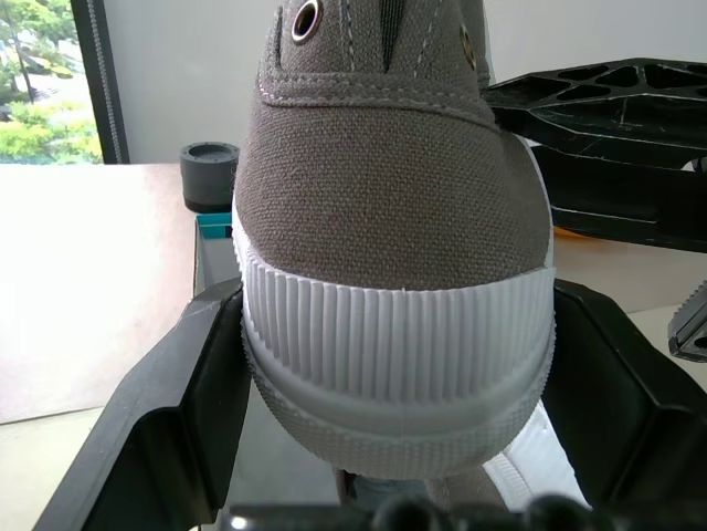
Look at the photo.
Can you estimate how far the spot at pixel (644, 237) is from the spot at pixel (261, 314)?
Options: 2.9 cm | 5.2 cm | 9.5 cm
9.5 cm
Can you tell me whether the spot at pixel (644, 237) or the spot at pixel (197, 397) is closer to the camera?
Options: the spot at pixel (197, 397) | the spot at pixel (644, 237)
the spot at pixel (197, 397)
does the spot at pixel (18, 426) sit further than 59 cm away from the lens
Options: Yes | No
No
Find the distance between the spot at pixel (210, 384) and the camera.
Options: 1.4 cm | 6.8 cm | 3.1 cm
6.8 cm
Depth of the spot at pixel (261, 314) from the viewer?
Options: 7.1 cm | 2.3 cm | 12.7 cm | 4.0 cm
7.1 cm
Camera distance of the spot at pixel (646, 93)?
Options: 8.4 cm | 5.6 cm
8.4 cm
